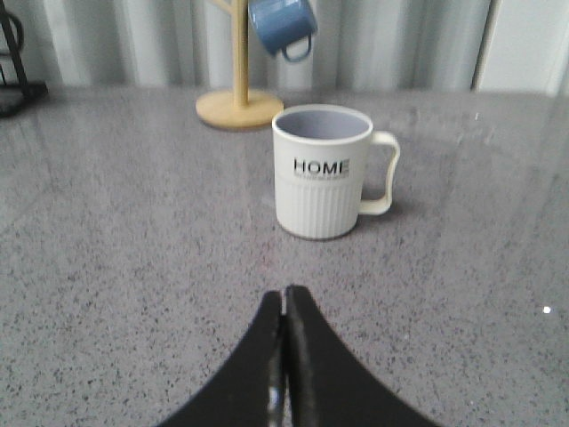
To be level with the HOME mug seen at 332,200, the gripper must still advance 22.7 cm.
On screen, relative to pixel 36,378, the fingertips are higher.
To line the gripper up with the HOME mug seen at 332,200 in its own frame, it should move 3.8 cm to the right and 4.9 cm down.
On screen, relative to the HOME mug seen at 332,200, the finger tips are lower.
